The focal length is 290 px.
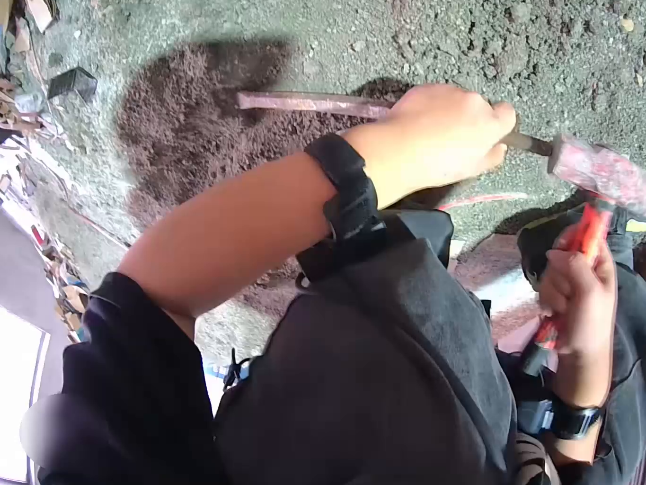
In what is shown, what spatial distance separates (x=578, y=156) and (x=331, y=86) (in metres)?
0.238

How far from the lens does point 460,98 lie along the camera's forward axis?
0.168 metres

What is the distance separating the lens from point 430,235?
0.932 feet

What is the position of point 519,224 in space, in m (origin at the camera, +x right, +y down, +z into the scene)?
(0.331, -0.028, 0.410)

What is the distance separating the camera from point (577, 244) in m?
0.165

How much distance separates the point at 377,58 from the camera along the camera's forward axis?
0.232 meters

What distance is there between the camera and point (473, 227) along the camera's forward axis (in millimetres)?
460

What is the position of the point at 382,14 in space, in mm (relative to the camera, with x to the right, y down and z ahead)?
(52, -206, 200)

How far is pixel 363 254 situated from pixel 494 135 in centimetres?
13.2

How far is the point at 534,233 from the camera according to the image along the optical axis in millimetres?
396

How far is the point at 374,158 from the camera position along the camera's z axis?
6.49 inches

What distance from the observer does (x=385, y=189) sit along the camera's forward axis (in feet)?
0.574

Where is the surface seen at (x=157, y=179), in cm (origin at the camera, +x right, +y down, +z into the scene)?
(-27.6, -10.2, 42.0)

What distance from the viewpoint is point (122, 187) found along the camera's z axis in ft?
1.419
